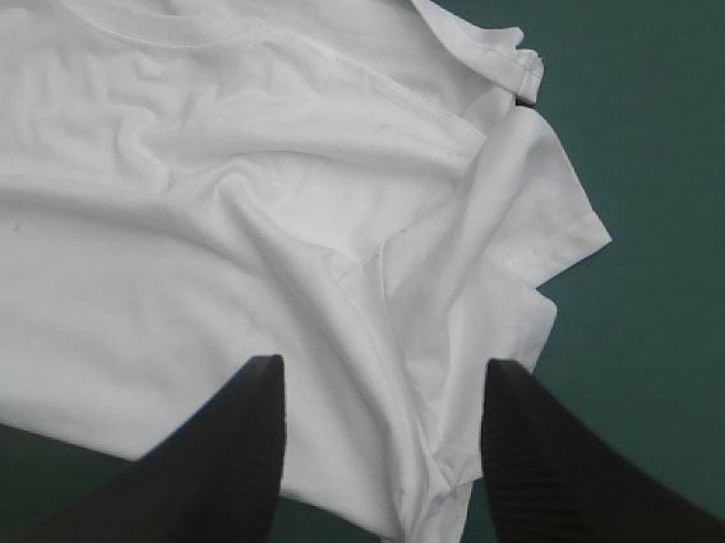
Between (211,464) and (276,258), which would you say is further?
(276,258)

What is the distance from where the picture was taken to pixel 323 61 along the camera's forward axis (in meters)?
0.394

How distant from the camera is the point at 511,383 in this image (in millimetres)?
107

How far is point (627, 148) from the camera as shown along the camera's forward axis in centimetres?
36.4

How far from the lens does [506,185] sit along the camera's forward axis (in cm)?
32.8

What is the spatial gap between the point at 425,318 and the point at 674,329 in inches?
5.43

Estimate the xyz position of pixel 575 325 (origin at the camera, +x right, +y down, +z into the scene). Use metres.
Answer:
(0.119, 0.030, 0.353)

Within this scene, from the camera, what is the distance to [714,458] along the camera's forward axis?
0.333m

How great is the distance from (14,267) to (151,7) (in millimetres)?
191

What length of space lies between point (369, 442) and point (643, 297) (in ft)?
0.562

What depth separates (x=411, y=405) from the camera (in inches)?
13.00

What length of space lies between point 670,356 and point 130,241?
1.053ft

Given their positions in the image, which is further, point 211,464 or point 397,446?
point 397,446

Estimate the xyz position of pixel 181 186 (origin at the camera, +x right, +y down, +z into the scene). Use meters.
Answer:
(-0.111, -0.053, 0.390)

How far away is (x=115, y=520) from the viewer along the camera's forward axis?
7.0cm

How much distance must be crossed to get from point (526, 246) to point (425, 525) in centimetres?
15.9

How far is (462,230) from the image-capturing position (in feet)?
1.077

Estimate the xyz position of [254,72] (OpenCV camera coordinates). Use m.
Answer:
(-0.069, -0.127, 0.398)

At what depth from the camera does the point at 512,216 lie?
36.3cm

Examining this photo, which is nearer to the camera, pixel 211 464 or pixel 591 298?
pixel 211 464

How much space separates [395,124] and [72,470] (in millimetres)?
279
